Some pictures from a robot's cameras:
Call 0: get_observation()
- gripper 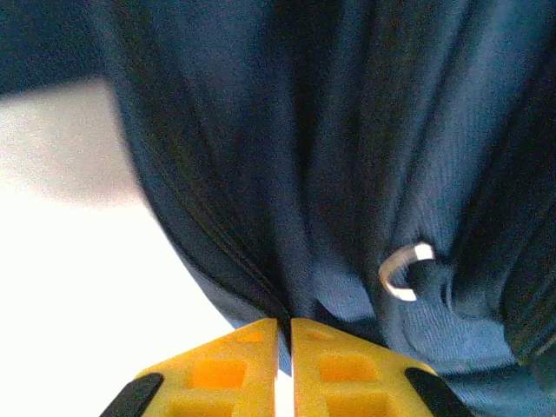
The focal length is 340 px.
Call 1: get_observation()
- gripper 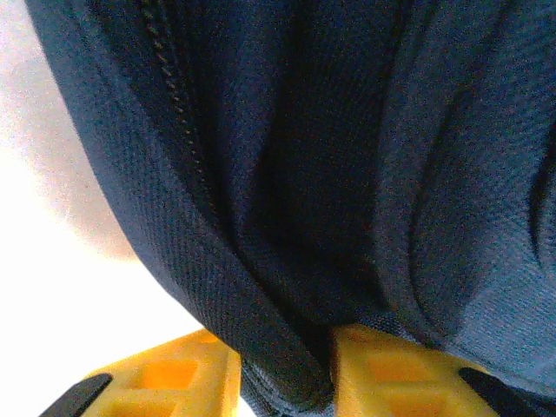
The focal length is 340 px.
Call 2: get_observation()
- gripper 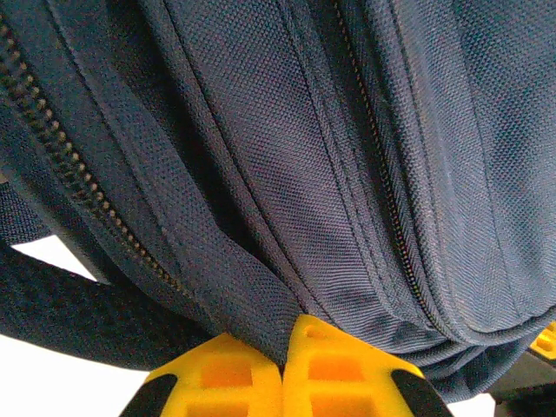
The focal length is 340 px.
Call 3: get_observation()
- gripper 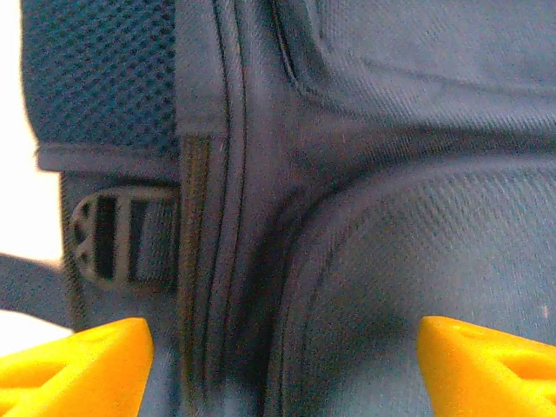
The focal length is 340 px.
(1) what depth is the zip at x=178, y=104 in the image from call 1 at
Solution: Measured from the camera, the zip at x=178, y=104 in the image from call 1 is 0.062 metres away.
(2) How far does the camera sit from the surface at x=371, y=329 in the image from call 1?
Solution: The estimated depth of the surface at x=371, y=329 in the image from call 1 from the camera is 0.081 metres.
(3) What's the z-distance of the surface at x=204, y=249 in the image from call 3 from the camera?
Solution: The photo places the surface at x=204, y=249 in the image from call 3 at a depth of 0.101 metres.
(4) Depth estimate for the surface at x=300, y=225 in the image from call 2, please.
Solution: The distance from the camera to the surface at x=300, y=225 in the image from call 2 comes out to 0.093 metres.
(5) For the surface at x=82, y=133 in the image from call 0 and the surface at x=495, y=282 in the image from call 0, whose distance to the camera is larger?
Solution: Comparing how far the surface at x=82, y=133 in the image from call 0 and the surface at x=495, y=282 in the image from call 0 are from the camera, the farther is the surface at x=82, y=133 in the image from call 0.
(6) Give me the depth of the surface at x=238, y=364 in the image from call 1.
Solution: Measured from the camera, the surface at x=238, y=364 in the image from call 1 is 0.078 metres away.
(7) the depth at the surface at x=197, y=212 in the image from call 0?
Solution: The distance from the camera to the surface at x=197, y=212 in the image from call 0 is 0.096 metres.
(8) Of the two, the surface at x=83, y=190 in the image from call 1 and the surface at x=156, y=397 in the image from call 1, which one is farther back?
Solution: Between the surface at x=83, y=190 in the image from call 1 and the surface at x=156, y=397 in the image from call 1, the greater distance from the camera belongs to the surface at x=83, y=190 in the image from call 1.
